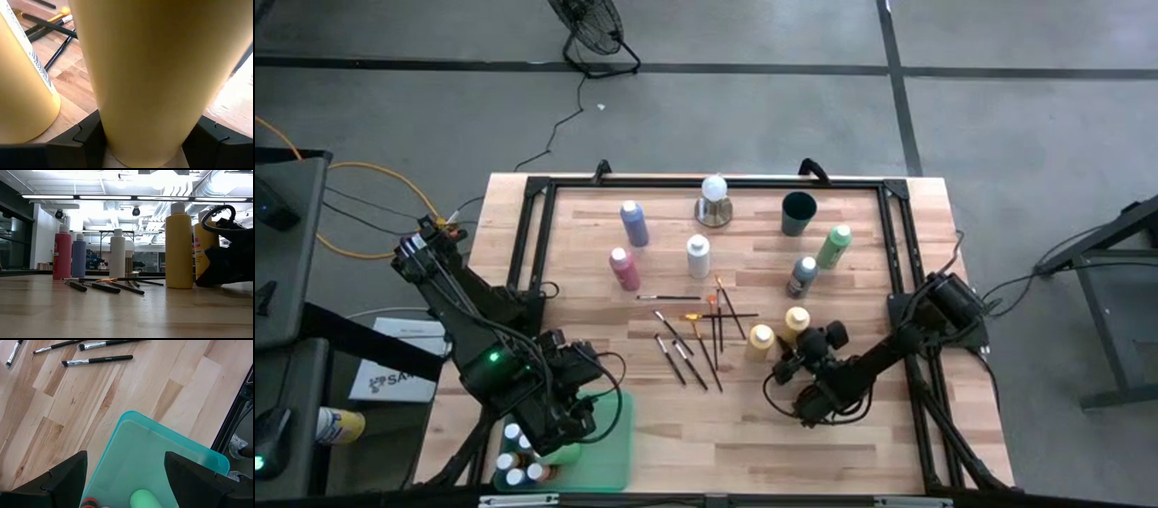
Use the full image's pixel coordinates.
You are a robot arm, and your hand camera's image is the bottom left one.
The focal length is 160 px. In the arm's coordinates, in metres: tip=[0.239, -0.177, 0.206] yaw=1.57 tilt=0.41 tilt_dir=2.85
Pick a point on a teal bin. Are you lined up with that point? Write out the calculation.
Teal bin: at (160, 460)
Going straight down, the gripper lands at: (103, 445)
Error right in the picture ≈ 0.109 m
Error up in the picture ≈ -0.029 m
Picture right, in the arm's axes = (cos(yaw), sin(yaw)) = (cos(1.57), sin(1.57)) = (0.001, 1.000)
Picture up, in the arm's axes = (-sin(yaw), cos(yaw)) = (-1.000, 0.001)
Move = error right · picture right + error up · picture up = 0.109 · (0.001, 1.000) + (-0.029) · (-1.000, 0.001) = (0.029, 0.109) m
New position = tip + move = (0.239, -0.177) + (0.029, 0.109) = (0.268, -0.068) m
Distance to move = √(0.029² + 0.109²) = 0.113 m
Lined up (within 0.02 m)? 0.113 ≥ 0.02, so no
